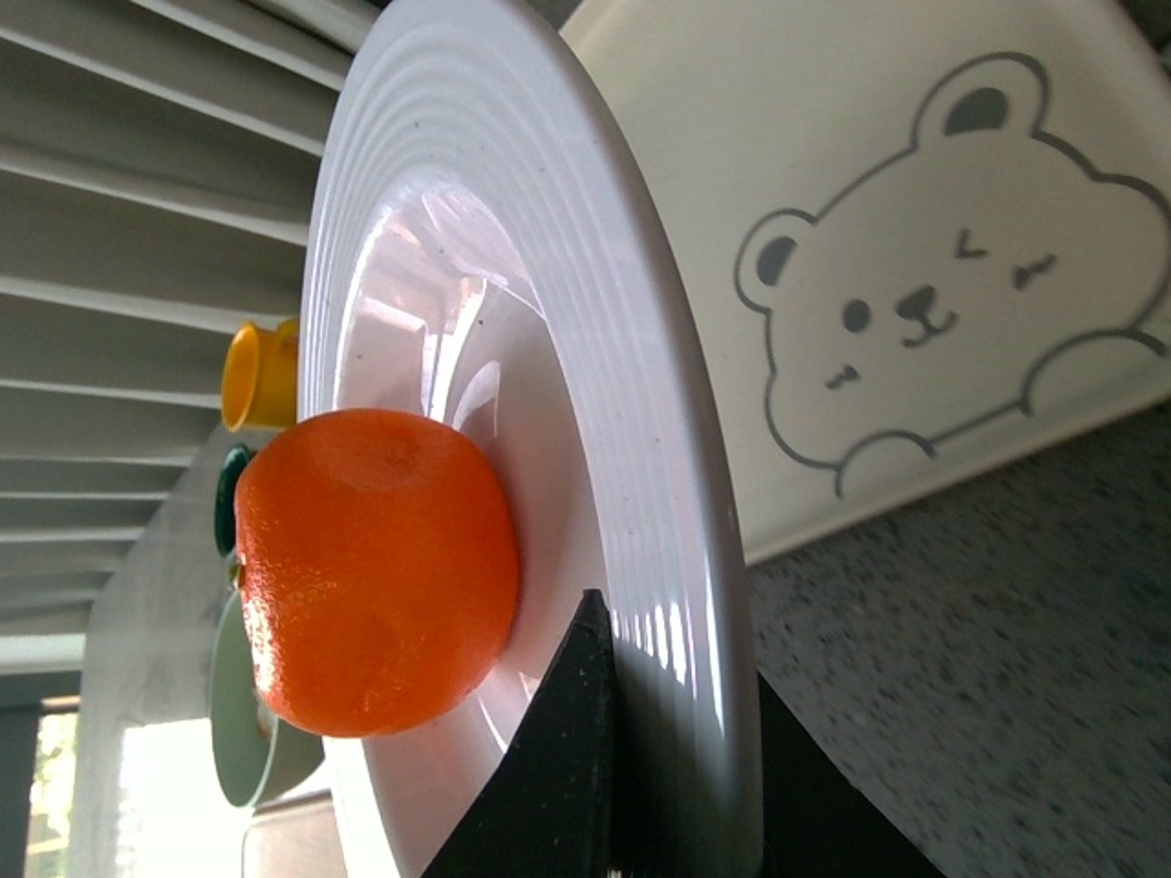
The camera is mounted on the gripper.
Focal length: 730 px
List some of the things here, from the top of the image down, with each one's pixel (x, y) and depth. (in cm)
white bear tray: [921, 249], 20.4 cm
yellow mug: [258, 381], 46.6 cm
orange fruit: [377, 551], 14.3 cm
light green bowl: [253, 769], 45.4 cm

